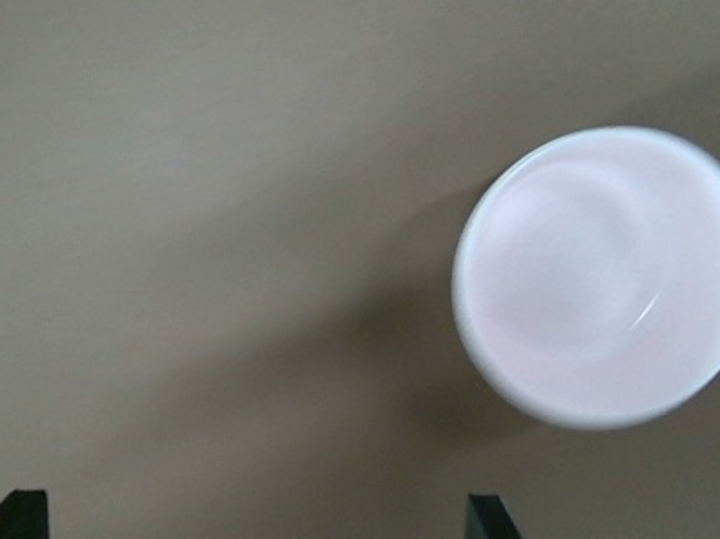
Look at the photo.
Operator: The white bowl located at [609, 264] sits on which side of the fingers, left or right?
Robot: right
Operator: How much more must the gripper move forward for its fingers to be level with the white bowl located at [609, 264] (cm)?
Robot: 16.0
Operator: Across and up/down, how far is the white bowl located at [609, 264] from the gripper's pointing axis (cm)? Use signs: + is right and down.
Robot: (14.9, -3.7)
